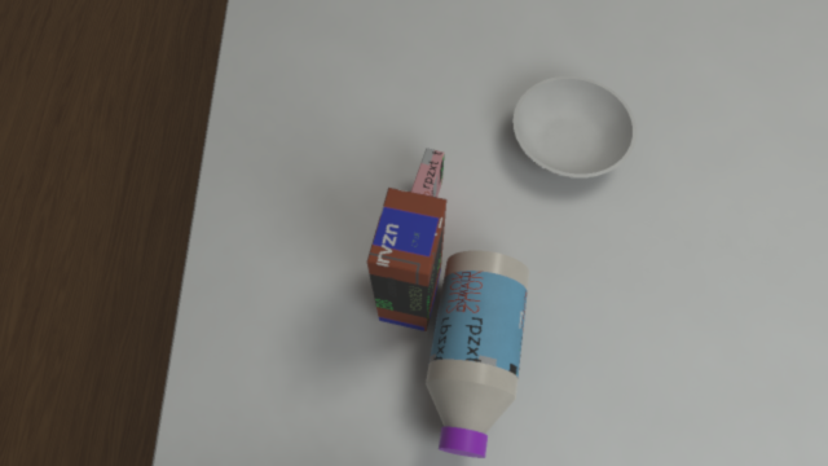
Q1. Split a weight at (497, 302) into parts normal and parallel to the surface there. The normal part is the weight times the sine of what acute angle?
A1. 74 degrees

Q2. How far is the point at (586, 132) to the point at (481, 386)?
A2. 25.3 centimeters

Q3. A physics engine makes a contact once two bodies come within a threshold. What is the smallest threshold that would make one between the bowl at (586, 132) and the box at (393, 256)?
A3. 11.0 centimeters

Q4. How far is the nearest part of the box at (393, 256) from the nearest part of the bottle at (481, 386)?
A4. 0.4 centimeters

